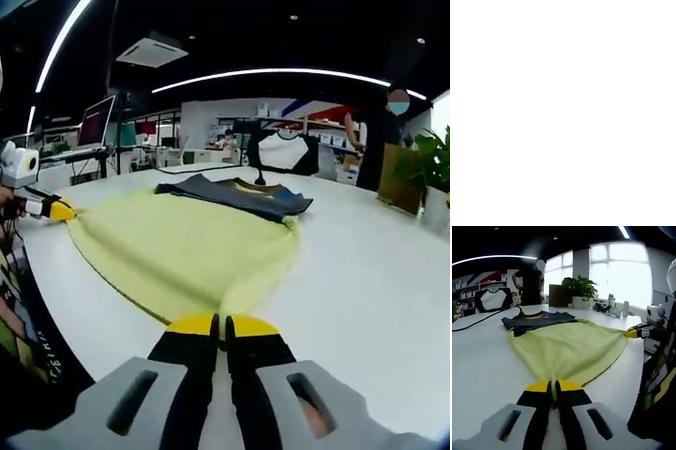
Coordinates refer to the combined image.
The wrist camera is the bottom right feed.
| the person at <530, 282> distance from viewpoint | 1495 mm |
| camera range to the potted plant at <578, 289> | 900 mm |
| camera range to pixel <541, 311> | 504 mm |
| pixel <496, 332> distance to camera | 267 mm |
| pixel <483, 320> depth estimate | 404 mm |
